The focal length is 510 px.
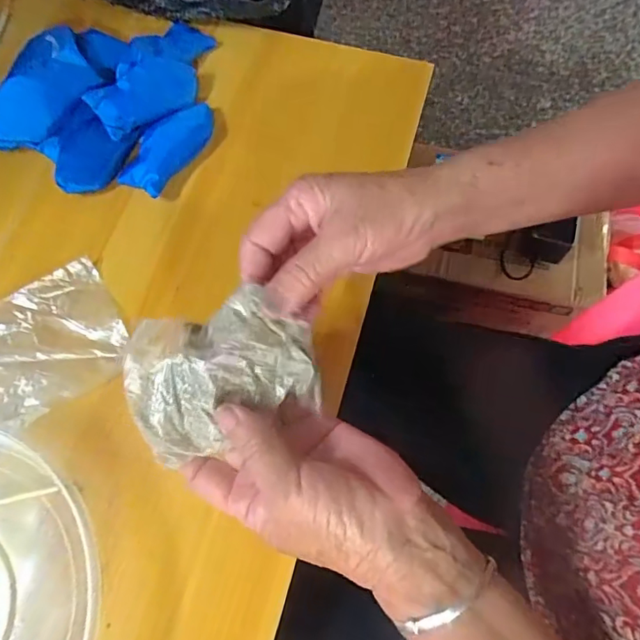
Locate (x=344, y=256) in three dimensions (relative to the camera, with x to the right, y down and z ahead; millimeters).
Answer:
(13, -34, 273)

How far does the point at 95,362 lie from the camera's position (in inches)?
14.48

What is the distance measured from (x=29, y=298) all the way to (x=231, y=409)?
0.714ft

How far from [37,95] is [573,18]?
1.245 meters

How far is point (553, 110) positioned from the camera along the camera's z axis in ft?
3.599

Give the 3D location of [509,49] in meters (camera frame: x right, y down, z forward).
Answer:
(0.433, -0.618, 1.161)

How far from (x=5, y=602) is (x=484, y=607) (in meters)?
0.284

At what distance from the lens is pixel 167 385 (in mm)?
282

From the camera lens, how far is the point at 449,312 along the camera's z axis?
0.746m

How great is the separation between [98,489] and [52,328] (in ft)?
0.408

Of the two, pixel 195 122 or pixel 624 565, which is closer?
pixel 624 565

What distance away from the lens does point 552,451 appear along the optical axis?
0.391 m

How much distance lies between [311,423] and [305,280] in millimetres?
84

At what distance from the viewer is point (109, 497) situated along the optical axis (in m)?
0.340

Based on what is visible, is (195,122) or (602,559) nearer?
(602,559)

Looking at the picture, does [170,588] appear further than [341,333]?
No

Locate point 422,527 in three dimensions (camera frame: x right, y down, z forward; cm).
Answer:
(5.1, 10.3, 26.0)

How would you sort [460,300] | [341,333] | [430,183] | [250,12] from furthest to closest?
[460,300] → [250,12] → [341,333] → [430,183]

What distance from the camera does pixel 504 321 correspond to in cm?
75.2

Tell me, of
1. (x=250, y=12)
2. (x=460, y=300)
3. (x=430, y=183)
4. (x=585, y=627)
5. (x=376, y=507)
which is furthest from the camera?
(x=460, y=300)

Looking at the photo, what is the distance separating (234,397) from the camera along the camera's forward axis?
0.932ft

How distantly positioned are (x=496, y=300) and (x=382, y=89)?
33.8cm

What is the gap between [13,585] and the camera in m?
0.322
